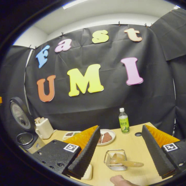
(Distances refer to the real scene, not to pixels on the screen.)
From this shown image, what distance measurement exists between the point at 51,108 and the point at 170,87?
4.249ft

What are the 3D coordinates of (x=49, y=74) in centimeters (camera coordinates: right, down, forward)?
(-52.7, -23.6, 86.3)

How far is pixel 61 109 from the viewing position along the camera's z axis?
807 mm

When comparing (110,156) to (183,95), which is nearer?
(110,156)

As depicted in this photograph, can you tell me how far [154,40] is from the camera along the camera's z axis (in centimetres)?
60.7

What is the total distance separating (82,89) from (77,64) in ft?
0.989

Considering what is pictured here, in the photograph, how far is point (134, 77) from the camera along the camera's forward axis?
67.3 centimetres

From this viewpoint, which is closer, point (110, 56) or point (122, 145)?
point (122, 145)

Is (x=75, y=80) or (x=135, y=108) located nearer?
(x=135, y=108)

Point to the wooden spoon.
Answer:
(125, 162)

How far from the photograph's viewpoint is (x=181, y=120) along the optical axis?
18.10 inches

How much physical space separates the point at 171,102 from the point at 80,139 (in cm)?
96.2

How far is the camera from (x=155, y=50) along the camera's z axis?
0.618 meters

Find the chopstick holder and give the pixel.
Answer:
[115, 160]

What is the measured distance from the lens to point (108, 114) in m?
0.733

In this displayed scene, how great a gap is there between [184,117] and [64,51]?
1.602 meters

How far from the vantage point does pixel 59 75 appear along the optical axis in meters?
0.838

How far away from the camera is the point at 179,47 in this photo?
0.336 metres

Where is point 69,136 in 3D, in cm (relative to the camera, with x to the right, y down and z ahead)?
(-21.6, 38.0, 57.6)
